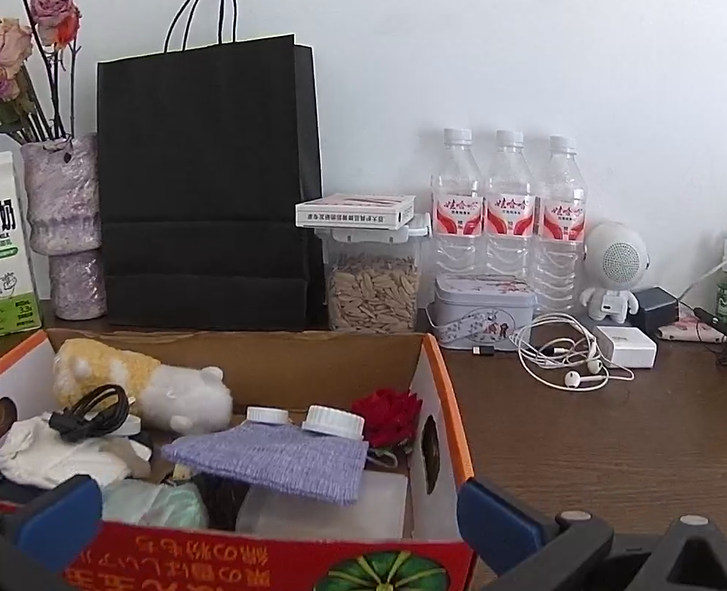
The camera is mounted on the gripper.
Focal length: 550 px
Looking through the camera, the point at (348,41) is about 613 mm away.
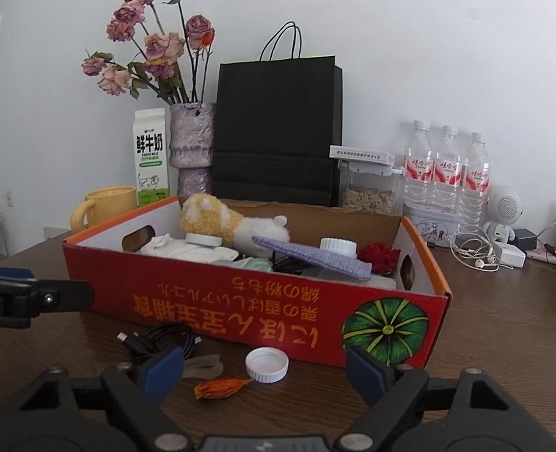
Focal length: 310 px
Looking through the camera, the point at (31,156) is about 1045 mm away.
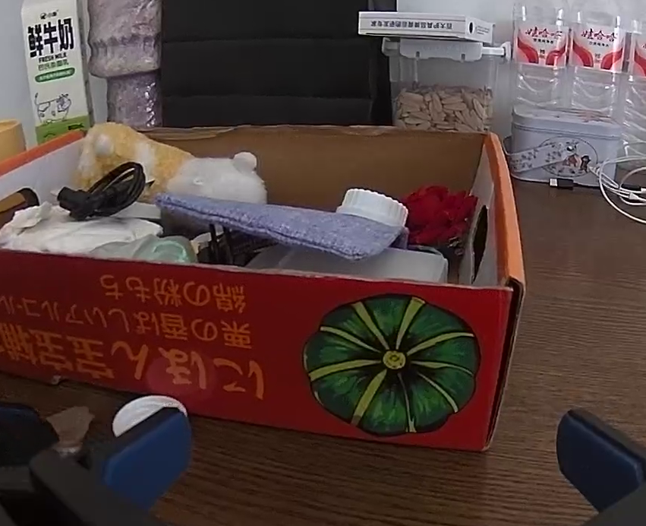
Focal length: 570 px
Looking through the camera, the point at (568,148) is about 479 mm away.
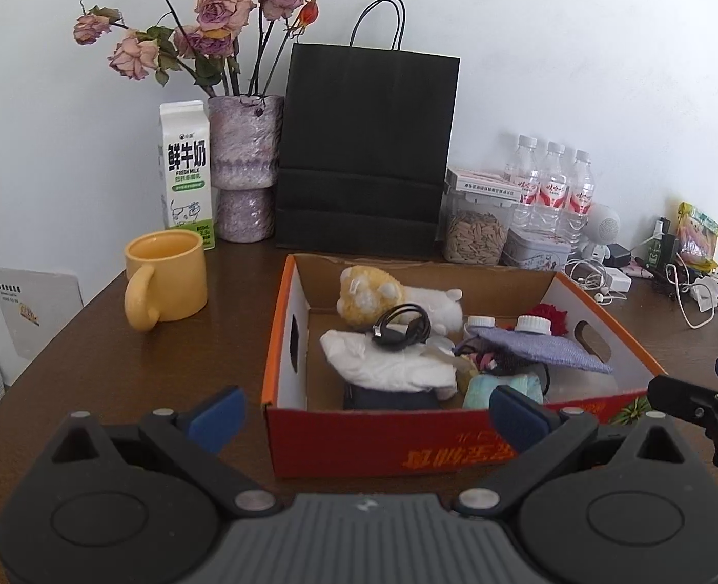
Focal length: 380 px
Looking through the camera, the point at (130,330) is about 365 mm away.
